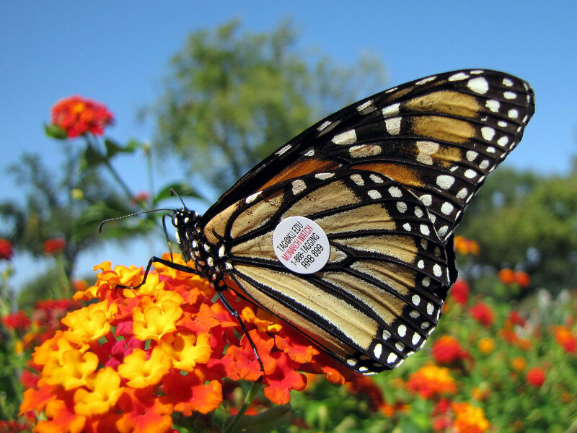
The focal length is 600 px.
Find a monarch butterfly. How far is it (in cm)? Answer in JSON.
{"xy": [360, 213], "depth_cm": 9.2}
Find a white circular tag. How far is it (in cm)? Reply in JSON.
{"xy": [301, 245], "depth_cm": 8.8}
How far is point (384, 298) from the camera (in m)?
0.09
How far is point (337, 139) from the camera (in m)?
0.09
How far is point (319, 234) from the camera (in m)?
0.09
